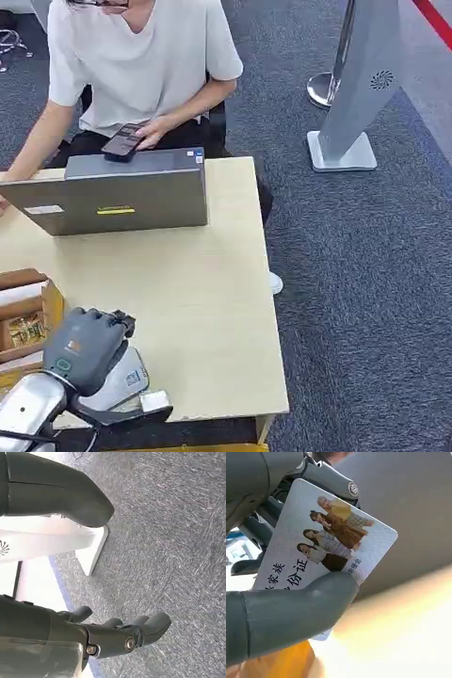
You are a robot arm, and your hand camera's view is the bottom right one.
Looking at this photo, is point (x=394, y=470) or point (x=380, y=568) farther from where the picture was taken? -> point (x=380, y=568)
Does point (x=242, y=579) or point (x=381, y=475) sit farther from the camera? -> point (x=242, y=579)
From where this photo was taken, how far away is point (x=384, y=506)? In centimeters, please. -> approximately 35.1cm
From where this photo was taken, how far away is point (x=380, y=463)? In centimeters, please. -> approximately 32.7cm
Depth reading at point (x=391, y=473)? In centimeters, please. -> approximately 33.1cm
